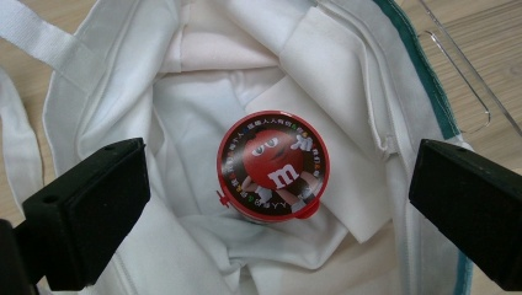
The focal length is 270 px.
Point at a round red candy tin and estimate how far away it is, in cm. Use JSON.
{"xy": [272, 156], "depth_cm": 15.0}
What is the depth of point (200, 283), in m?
0.153
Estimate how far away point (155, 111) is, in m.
0.238
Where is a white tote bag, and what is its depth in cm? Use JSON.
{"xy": [169, 65], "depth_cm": 23.0}
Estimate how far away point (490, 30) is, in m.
0.289
